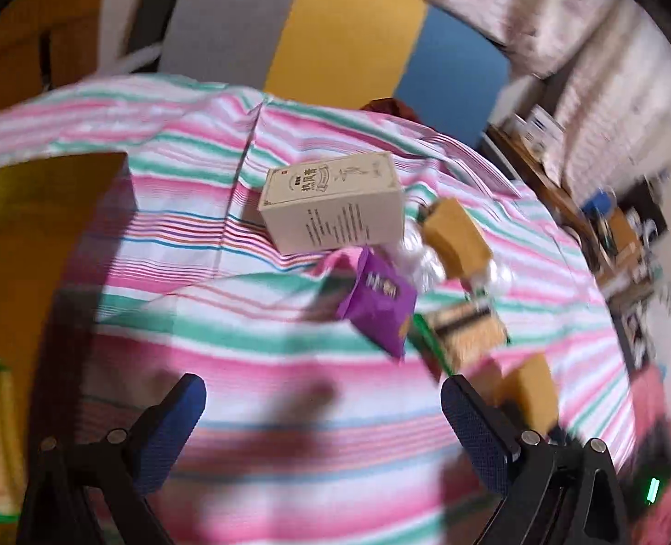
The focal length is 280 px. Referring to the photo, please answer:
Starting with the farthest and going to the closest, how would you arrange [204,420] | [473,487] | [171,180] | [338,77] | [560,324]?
[338,77]
[560,324]
[171,180]
[473,487]
[204,420]

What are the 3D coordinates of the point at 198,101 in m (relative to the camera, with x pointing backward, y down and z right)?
(-0.285, -0.225, -0.171)

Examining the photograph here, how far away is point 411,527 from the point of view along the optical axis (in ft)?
0.38

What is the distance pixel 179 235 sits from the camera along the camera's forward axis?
0.589ft

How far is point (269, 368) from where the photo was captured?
0.511 ft

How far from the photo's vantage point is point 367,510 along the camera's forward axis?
0.386ft

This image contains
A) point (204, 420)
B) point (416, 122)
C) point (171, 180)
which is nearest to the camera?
point (204, 420)

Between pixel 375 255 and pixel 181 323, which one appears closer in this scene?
pixel 181 323

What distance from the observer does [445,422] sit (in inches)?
6.63

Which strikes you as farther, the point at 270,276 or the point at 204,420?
the point at 270,276

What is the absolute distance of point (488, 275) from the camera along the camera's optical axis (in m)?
0.24

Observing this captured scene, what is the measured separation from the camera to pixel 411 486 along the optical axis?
133mm

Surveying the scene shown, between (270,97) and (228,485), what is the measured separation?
0.44 m

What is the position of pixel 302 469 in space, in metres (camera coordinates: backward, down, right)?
(-0.125, 0.106, -0.017)

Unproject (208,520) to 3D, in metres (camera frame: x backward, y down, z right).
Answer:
(-0.088, 0.123, -0.062)

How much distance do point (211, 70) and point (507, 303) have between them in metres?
0.92

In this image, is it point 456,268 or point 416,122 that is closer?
point 456,268

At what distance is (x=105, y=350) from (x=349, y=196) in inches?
6.89

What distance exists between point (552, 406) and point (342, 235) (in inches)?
8.91

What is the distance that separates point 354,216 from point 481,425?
0.14 metres

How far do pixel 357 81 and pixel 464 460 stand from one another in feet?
2.91

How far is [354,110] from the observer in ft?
1.20

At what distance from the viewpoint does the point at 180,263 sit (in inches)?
6.60
